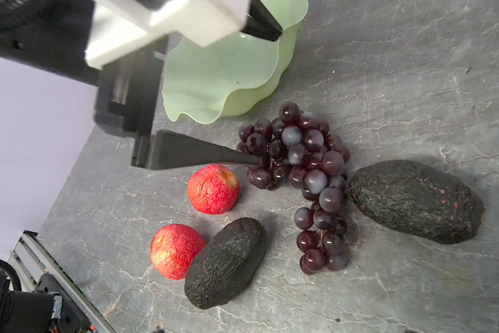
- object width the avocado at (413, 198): 0.043 metres
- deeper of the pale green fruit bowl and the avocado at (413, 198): the pale green fruit bowl
